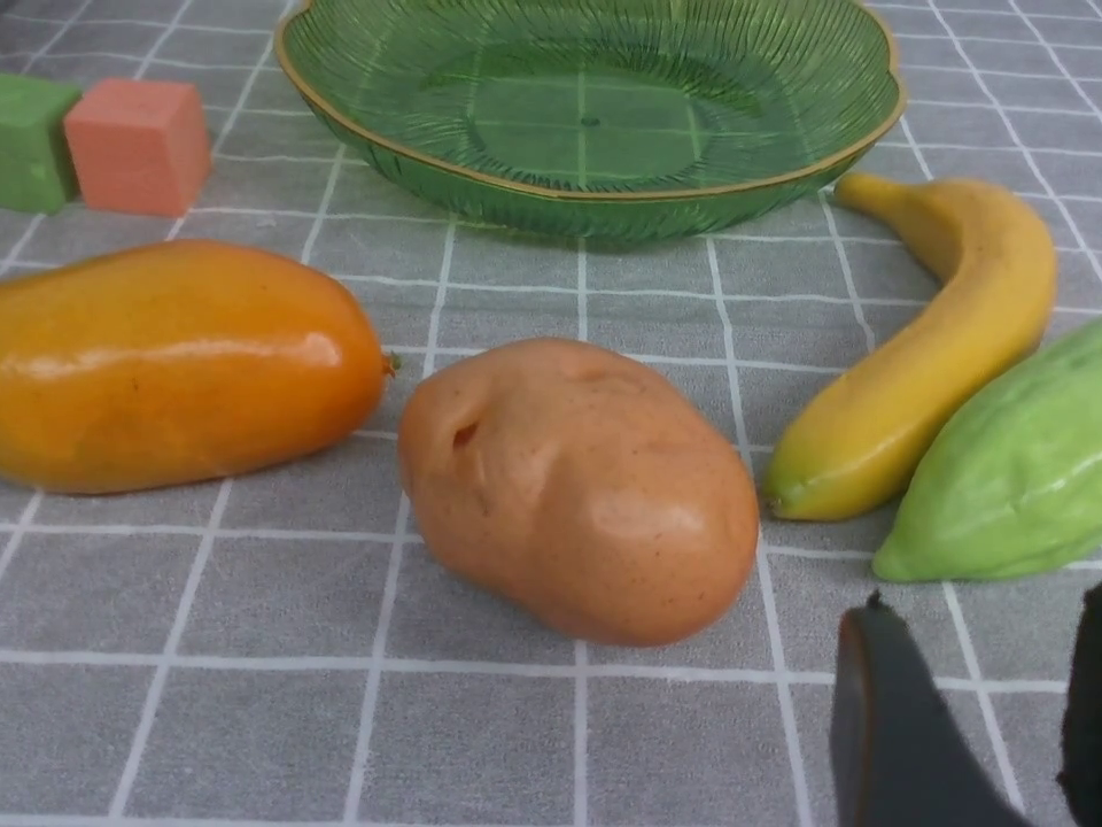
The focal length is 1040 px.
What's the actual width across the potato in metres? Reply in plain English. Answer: It's about 0.089 metres across.
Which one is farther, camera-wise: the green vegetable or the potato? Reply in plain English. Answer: The green vegetable is further.
